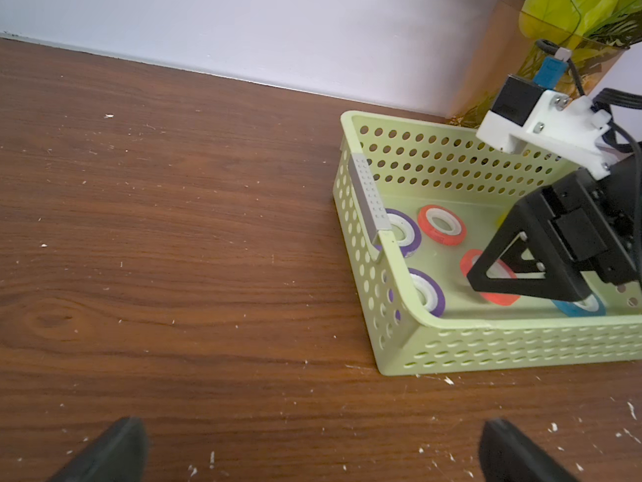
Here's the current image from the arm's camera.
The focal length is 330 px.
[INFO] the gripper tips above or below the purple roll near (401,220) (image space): below
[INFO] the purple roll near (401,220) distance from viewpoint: 34.6 centimetres
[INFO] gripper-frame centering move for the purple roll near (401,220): 9.0 centimetres to the right, 6.0 centimetres down
